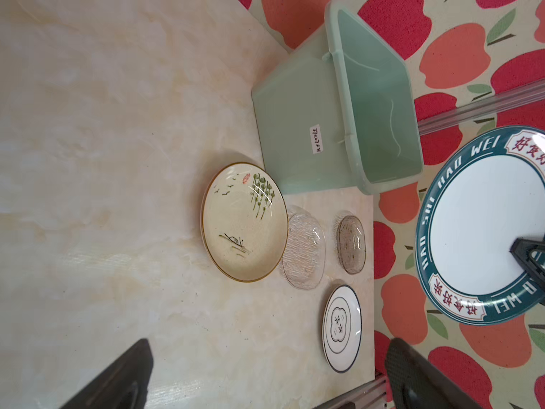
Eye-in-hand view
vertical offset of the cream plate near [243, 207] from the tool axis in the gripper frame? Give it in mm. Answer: Down: 92 mm.
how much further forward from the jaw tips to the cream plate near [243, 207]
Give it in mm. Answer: Roughly 311 mm.
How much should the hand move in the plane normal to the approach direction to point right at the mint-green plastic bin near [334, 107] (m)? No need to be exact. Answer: Right: 0.09 m, up: 0.06 m.
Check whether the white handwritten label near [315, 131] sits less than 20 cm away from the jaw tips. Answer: No.
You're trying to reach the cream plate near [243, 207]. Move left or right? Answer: Left.
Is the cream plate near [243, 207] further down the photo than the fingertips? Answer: No.
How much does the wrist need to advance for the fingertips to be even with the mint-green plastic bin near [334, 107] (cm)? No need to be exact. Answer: Roughly 30 cm.
